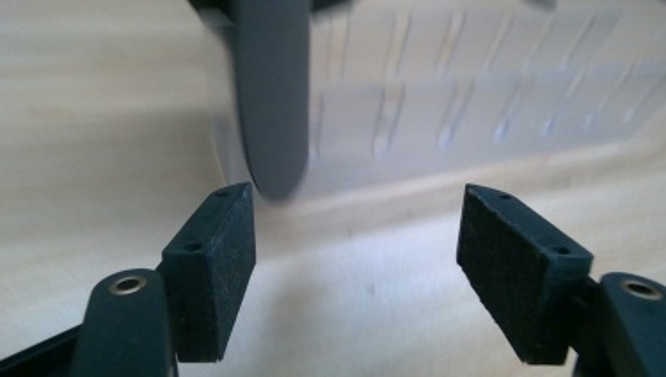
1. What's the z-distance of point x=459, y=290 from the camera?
About 257 millimetres from the camera.
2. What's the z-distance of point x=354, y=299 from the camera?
About 237 millimetres from the camera.
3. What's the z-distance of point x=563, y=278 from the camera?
About 72 millimetres from the camera.
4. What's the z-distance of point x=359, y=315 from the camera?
About 231 millimetres from the camera.
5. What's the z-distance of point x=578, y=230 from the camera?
About 302 millimetres from the camera.
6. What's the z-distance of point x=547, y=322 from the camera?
About 75 millimetres from the camera.
